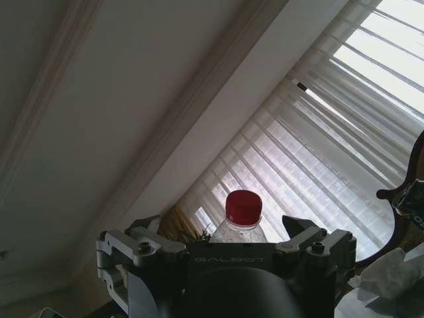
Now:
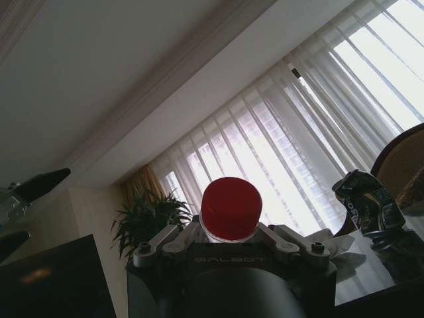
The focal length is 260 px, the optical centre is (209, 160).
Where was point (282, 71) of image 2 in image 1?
[288, 87]
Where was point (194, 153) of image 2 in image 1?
[218, 184]
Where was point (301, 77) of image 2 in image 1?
[308, 89]
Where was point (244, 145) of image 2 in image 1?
[264, 165]
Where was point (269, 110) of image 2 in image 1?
[281, 125]
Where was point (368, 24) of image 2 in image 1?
[361, 25]
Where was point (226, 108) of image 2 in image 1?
[241, 135]
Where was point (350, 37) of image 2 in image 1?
[346, 41]
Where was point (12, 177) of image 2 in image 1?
[51, 243]
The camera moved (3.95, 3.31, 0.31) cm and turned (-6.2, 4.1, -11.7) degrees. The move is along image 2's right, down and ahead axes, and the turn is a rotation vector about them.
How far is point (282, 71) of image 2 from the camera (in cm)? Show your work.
Match in image 1: (288, 87)
Lens distortion: small
Without the rotation = (288, 87) rotated by (6.2, -4.1, 11.7) degrees = (287, 74)
Shift in x = 287 − 282 = 5 px, too small to triangulate
Depth by eye ≈ 264.2 cm
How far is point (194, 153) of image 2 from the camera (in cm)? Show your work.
Match in image 1: (218, 184)
Lens distortion: small
Without the rotation = (218, 184) rotated by (6.2, -4.1, 11.7) degrees = (197, 155)
Shift in x = 197 − 194 = 3 px, too small to triangulate
Depth by eye ≈ 304.3 cm
